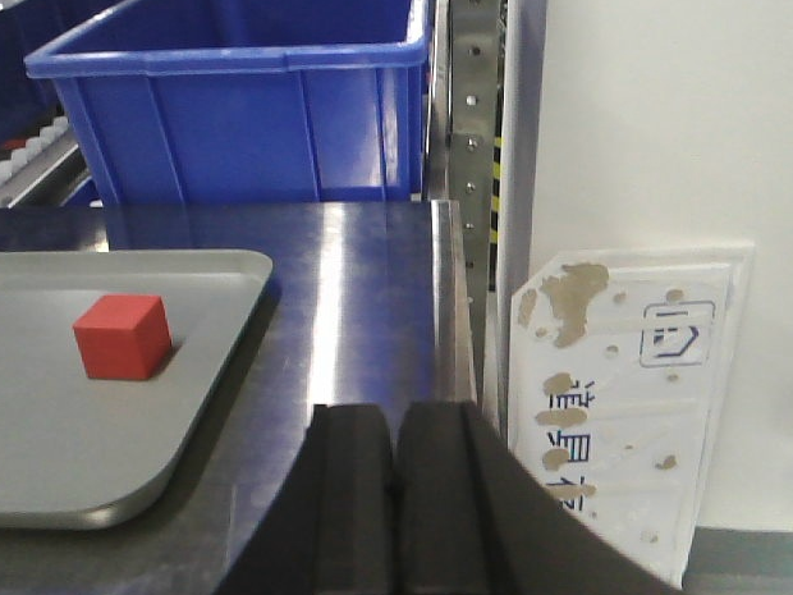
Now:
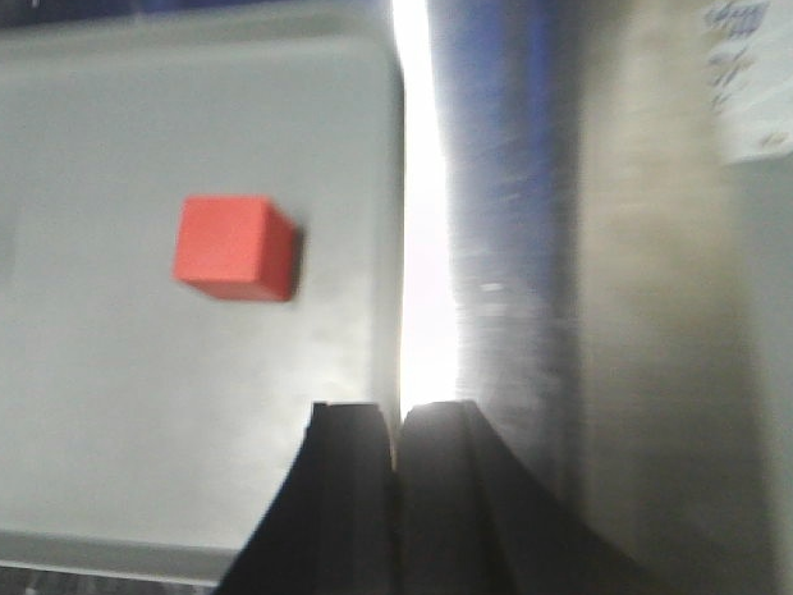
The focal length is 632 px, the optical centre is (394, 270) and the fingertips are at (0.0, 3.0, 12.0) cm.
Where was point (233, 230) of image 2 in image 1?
[128, 309]
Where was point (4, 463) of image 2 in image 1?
out of view
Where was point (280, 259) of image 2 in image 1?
[152, 347]
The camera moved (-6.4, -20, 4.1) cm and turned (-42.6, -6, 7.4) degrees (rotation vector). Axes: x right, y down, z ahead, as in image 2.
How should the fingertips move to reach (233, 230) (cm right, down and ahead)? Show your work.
Same point in image 1: (128, 309)
Lens distortion: small
With the camera's turn undone = (128, 309) rotated by (42.6, 6, -7.4) degrees = (123, -187)
Shift in y = -187 - 230 = -417 px
Pixels from centre = -187 - 270 = -457 px
Depth = (focal length × move down - pixels from centre × move ahead) / shift = (632 × (-20) - (-457) × 4.1) / (-417) = (-12640 - (-1873.7)) / (-417) = -10766.3 / (-417) = 25.8 cm
Right of the camera = (x - centre x) × depth / focal length = (233 - 394) × 25.8 / 632 = -6.6 cm
Down from the camera = (y - centre y) × depth / focal length = (230 - 270) × 25.8 / 632 = -1.6 cm
From the fingertips = (right, down, depth) - fingertips = (-6.6, -1.6, 25.8) - (0.0, 3.0, 12.0) = (-6.6, -4.6, 13.8) cm
Is that point where the fingertips would close? no
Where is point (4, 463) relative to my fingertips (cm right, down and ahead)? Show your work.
Same point in image 1: out of view, so can't triangulate
Depth ≈ 29.2 cm
Right of the camera = (x - centre x) × depth / focal length = (4 - 394) × 29.2 / 632 = -18.0 cm
Down from the camera = (y - centre y) × depth / focal length = (463 - 270) × 29.2 / 632 = 8.9 cm
From the fingertips = (right, down, depth) - fingertips = (-18.0, 8.9, 29.2) - (0.0, 3.0, 12.0) = (-18.0, 5.9, 17.2) cm
Is that point where the fingertips would close? no
